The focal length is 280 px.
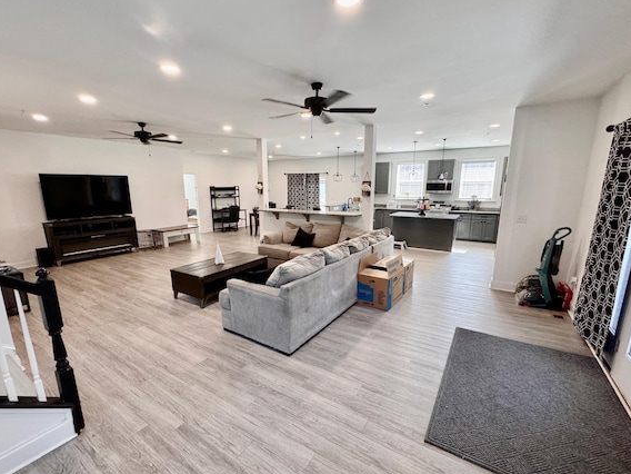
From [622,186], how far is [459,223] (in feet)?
20.7

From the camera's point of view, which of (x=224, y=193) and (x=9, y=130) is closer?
(x=9, y=130)

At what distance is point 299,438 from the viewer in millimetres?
1791

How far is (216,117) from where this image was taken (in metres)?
4.79

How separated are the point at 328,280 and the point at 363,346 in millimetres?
783

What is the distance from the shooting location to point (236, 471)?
158 cm

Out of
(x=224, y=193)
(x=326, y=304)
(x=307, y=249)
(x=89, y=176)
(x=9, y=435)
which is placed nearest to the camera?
(x=9, y=435)

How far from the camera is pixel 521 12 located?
1980 mm

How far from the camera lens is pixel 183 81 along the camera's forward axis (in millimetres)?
3239

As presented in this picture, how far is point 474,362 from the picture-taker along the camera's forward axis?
103 inches

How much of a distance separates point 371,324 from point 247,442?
195cm

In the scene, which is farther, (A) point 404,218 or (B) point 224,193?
(B) point 224,193

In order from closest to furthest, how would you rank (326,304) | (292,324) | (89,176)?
(292,324), (326,304), (89,176)

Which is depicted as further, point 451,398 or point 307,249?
point 307,249

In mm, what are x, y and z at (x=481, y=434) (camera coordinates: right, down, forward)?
(1102, 1313, 1826)

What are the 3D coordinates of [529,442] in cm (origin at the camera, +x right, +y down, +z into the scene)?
(138, 132, 177)

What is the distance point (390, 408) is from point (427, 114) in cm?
445

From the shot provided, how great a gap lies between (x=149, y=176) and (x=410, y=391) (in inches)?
323

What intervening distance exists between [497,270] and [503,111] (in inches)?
99.6

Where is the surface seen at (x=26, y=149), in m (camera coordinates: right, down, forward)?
(-5.89, -1.76, 5.68)

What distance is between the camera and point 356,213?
19.6 ft

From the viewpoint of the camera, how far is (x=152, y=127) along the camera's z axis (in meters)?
5.54

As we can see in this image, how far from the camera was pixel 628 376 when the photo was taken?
85.5 inches
